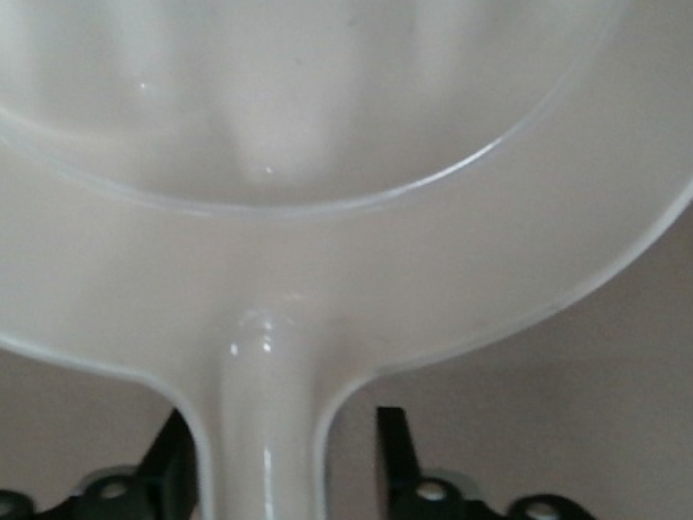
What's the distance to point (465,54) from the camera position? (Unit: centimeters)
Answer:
About 16.2 centimeters.
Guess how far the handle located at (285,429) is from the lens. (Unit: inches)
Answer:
About 5.6 inches.
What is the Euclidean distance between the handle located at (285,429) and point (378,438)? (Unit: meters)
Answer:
About 0.023 meters.
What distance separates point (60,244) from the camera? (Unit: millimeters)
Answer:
About 153 millimeters.
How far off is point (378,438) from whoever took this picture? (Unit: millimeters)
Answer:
About 147 millimeters.
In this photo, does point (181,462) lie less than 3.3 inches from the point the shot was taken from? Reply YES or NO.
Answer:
NO.
